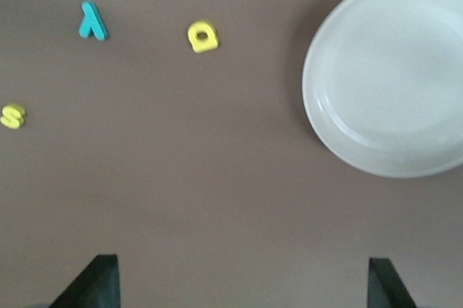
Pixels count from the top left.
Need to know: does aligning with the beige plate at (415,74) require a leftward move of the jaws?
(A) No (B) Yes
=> (A) No
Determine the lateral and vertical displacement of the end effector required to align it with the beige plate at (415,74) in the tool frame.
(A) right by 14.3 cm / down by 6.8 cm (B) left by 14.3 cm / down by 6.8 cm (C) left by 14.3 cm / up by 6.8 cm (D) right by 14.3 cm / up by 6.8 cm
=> (D) right by 14.3 cm / up by 6.8 cm
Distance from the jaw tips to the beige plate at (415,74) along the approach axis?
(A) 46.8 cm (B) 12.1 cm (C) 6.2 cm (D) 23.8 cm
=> (D) 23.8 cm
